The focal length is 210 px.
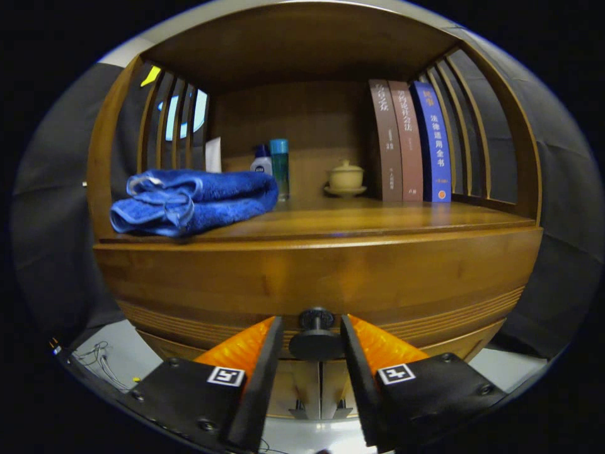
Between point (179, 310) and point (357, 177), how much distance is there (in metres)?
0.372

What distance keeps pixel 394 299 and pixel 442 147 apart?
0.996 feet

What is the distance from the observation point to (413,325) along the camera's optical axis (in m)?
0.141

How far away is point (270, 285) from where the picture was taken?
0.462ft

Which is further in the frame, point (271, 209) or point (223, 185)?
point (271, 209)

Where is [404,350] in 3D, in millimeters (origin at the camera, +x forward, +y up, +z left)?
(79, -74, -53)

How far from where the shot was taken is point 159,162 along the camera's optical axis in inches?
11.27

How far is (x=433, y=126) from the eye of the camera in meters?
0.258

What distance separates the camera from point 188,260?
142mm

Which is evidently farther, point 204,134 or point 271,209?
point 204,134

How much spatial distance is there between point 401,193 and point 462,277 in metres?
0.213

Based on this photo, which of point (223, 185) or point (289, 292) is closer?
point (289, 292)

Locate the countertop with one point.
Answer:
(382,220)

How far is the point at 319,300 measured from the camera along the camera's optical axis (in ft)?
0.459

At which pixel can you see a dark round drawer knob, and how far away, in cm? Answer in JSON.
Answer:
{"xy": [316, 340], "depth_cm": 11.5}

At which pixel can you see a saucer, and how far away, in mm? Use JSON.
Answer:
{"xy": [345, 193], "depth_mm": 387}

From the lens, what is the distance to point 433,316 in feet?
0.459

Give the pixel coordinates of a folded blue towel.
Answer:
(193, 200)

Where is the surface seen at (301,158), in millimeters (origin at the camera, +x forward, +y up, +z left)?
(461, 184, 3)

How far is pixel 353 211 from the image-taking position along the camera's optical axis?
0.225 metres

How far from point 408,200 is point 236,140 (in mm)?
422
